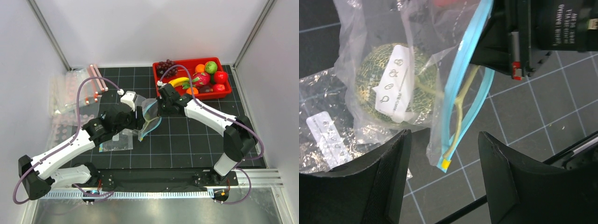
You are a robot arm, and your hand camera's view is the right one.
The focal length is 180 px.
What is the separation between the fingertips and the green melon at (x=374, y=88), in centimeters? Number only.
12.9
